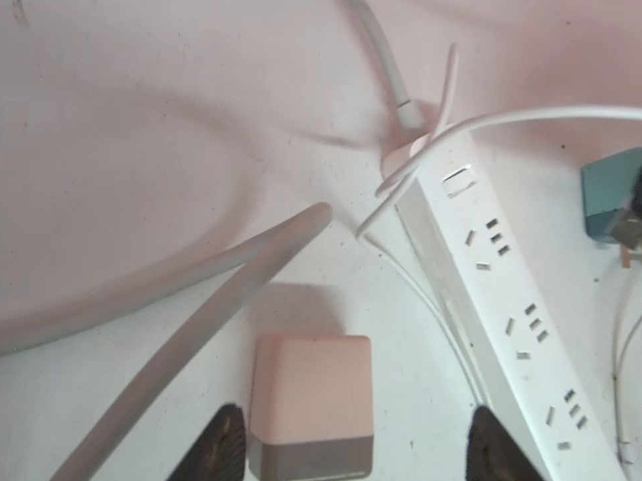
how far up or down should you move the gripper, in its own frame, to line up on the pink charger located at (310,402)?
You'd move 4.5 cm down.
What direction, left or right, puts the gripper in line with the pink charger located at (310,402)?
I'm going with left.
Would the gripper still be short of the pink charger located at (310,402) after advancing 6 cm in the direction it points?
Nope
